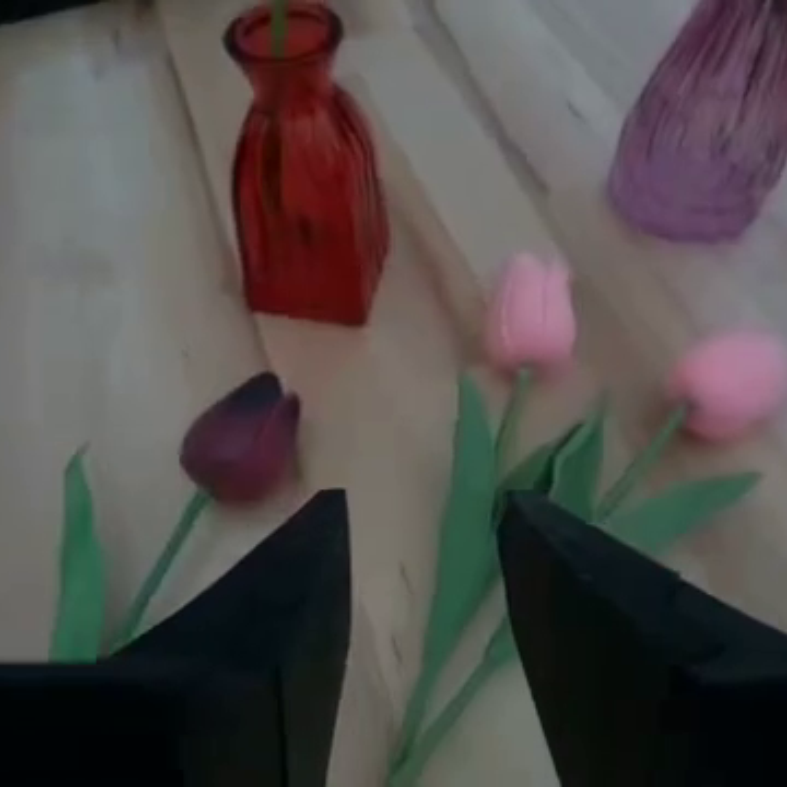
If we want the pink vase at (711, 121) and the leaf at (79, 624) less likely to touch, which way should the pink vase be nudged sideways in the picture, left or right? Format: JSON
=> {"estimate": "right"}
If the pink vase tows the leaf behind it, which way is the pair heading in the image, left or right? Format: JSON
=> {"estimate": "right"}
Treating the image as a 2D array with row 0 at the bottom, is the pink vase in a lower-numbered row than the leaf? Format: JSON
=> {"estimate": "no"}
